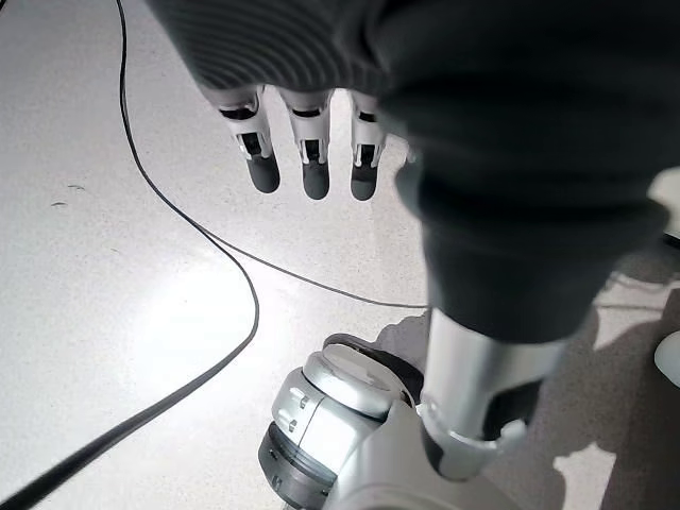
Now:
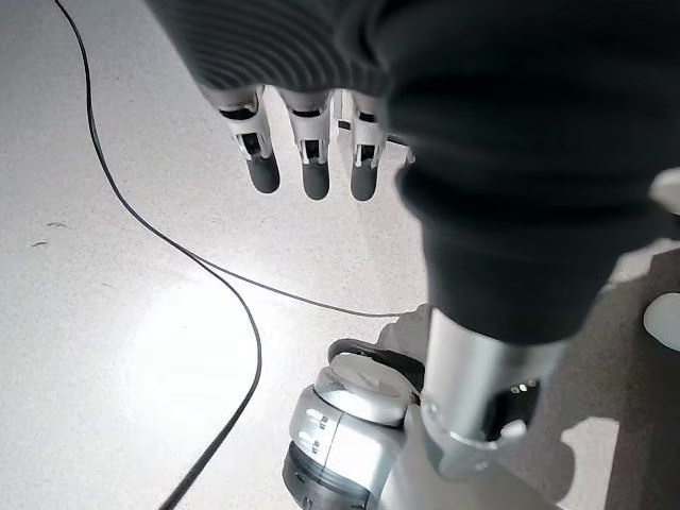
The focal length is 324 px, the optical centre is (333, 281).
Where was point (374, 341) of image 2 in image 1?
[372, 340]
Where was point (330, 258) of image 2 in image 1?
[338, 252]
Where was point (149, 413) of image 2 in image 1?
[140, 382]
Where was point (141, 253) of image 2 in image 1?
[154, 224]
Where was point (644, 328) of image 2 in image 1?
[654, 364]
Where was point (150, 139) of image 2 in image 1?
[176, 114]
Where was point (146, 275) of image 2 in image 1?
[155, 246]
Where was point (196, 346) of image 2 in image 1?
[193, 322]
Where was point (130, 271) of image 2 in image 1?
[140, 240]
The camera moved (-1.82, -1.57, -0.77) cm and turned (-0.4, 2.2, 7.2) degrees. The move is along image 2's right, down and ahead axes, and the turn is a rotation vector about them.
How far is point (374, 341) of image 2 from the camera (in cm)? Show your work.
Match in image 1: (372, 340)
Lens distortion: small
With the camera's turn undone = (372, 340) rotated by (0.4, -2.2, -7.2) degrees = (366, 333)
Disparity in x = 366 − 374 = -8 px, too small to triangulate
Estimated depth ≈ 61.6 cm
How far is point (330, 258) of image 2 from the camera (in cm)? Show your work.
Match in image 1: (338, 252)
Lens distortion: small
With the camera's turn undone = (338, 252) rotated by (0.4, -2.2, -7.2) degrees = (322, 250)
Disparity in x = 322 − 330 = -8 px, too small to triangulate
Estimated depth ≈ 64.2 cm
